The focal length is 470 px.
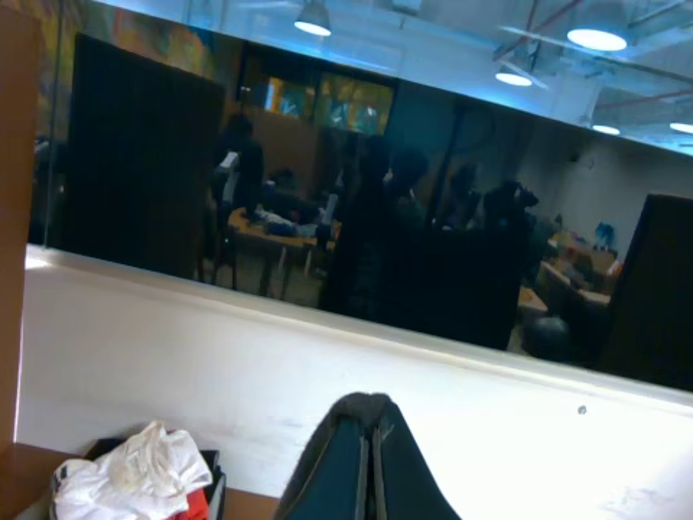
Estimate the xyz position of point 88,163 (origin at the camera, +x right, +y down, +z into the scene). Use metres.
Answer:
(-0.456, -0.171, 0.859)

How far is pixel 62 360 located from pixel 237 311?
0.344 m

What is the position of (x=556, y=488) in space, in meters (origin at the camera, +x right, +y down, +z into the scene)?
(0.413, 0.450, 0.889)

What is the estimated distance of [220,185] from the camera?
2.810 feet

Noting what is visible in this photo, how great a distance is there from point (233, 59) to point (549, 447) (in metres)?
0.910

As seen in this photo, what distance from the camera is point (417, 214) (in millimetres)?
846

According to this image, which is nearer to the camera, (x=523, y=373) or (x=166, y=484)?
(x=166, y=484)

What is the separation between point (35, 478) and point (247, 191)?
63.5 centimetres

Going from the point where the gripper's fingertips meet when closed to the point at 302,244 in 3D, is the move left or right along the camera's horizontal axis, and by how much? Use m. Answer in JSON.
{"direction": "left", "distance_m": 0.085}

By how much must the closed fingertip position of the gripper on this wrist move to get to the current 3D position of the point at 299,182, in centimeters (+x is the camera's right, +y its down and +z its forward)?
(-8.8, -17.2, 75.2)

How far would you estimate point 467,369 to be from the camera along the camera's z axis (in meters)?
0.840

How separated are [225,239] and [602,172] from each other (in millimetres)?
690

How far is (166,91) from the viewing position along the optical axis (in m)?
0.826

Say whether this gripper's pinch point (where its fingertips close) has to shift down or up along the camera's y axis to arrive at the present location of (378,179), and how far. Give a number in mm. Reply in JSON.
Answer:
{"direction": "up", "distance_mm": 177}

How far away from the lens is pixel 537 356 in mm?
884

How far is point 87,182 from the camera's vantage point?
0.866 m

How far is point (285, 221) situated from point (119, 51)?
0.398 meters

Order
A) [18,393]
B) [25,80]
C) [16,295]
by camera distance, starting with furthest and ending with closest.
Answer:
1. [18,393]
2. [16,295]
3. [25,80]

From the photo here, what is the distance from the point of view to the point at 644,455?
33.84 inches

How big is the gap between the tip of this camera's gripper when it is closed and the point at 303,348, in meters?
0.772

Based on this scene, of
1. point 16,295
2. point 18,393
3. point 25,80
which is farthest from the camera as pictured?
point 18,393

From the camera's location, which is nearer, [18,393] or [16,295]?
[16,295]

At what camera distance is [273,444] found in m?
0.904

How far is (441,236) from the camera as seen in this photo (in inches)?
33.48

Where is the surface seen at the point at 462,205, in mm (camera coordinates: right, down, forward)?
(211, -98, 837)

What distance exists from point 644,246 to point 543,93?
33.5 centimetres
